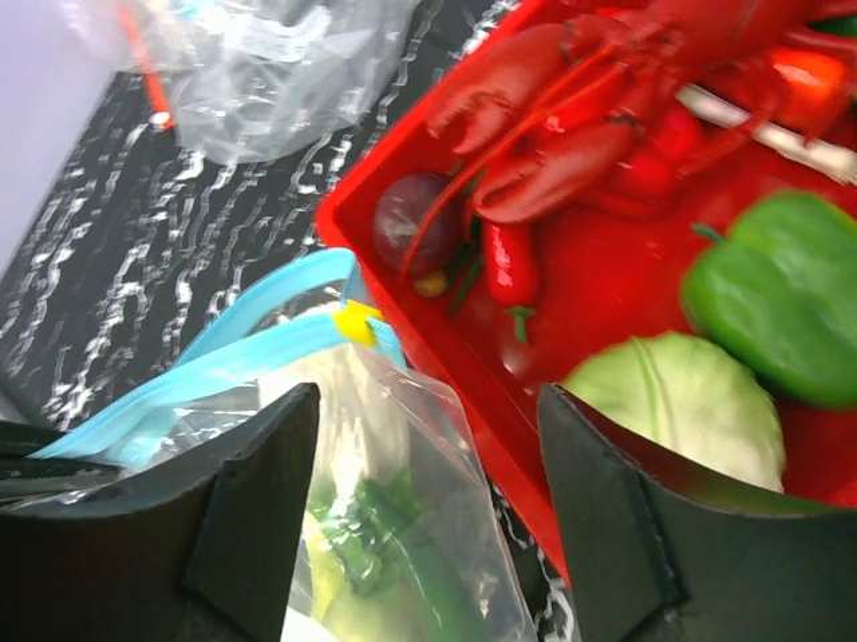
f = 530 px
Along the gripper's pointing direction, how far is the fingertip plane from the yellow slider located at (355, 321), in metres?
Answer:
0.015
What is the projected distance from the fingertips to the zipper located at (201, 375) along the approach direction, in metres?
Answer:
0.007
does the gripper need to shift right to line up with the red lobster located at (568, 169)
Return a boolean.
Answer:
true
